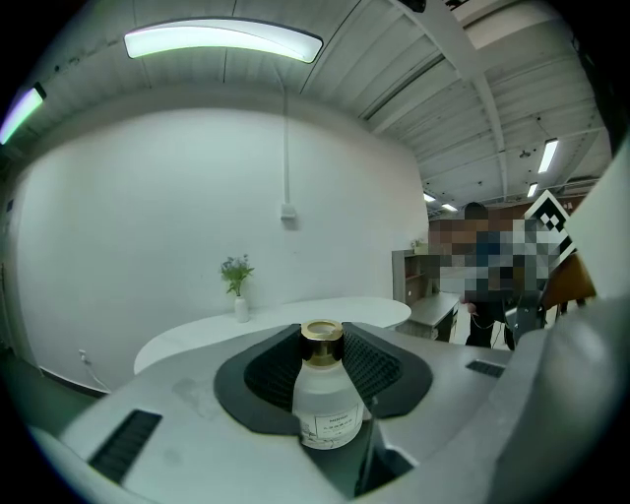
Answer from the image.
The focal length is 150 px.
Does the camera see point (417, 303) from a shorter distance than point (341, 228)?
no
Find which of point (343, 357) and point (375, 224) lies farther from the camera.
point (375, 224)
Which has the larger distance to the camera, point (387, 303) or point (375, 320)?
point (387, 303)
How far does point (366, 151) lie from the point of view of this shot?
1.170 m
